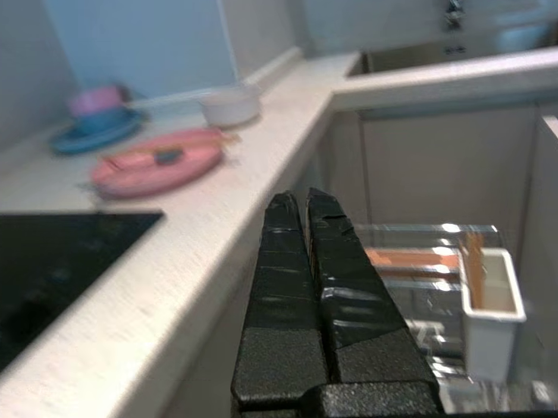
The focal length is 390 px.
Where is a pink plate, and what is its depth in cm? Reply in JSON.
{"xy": [129, 177], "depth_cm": 52.9}
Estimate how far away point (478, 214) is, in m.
0.814
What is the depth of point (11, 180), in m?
0.669
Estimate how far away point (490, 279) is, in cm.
65.1
